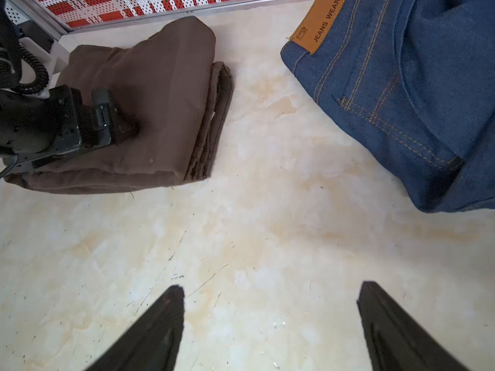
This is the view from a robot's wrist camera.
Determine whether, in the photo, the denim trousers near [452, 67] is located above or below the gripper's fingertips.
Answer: Above.
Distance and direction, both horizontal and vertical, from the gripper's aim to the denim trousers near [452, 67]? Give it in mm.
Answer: Right 123 millimeters, then up 78 millimeters.
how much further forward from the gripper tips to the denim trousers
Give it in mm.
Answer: About 107 millimeters.
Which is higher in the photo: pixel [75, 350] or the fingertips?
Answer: The fingertips.
